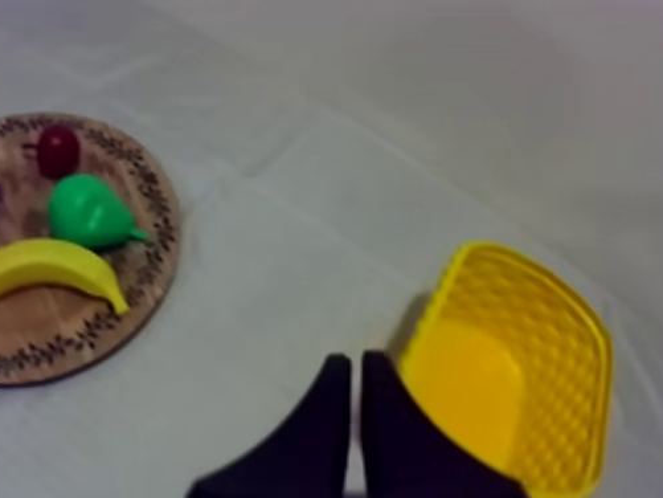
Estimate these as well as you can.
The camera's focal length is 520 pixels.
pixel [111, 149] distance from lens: 48.7 centimetres
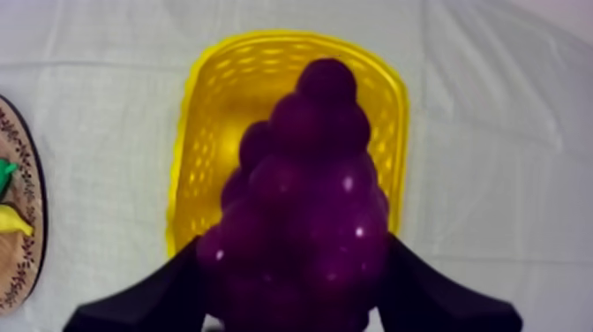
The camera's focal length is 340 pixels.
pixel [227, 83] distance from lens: 27.8 centimetres
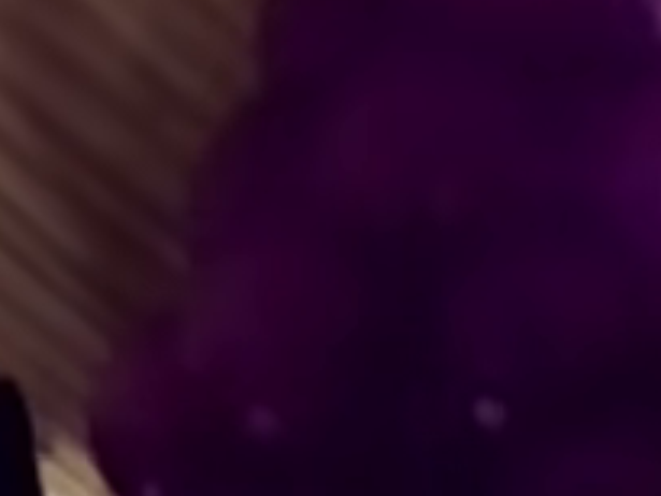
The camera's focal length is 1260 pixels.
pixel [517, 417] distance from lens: 9.3 centimetres
